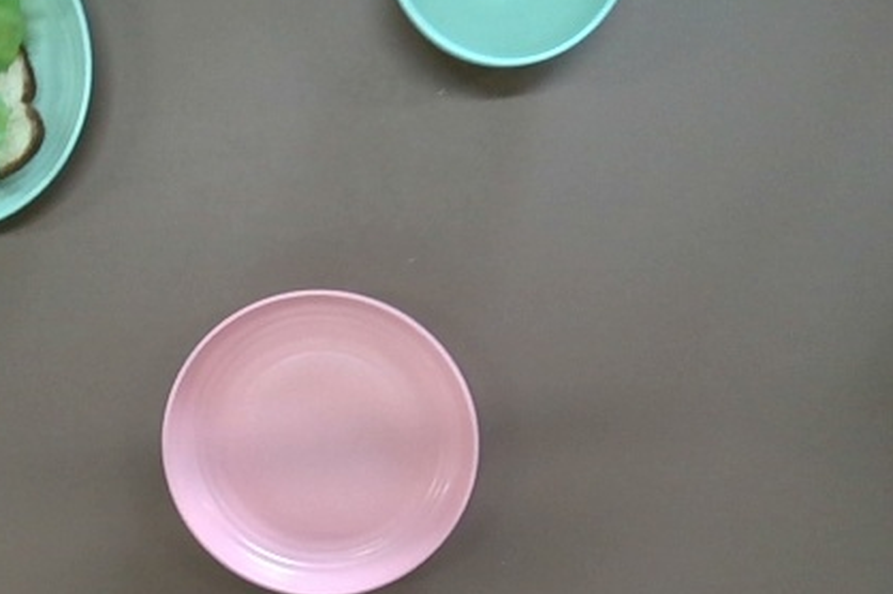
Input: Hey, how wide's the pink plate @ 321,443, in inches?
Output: 7.8
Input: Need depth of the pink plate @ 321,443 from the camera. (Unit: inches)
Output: 21.3
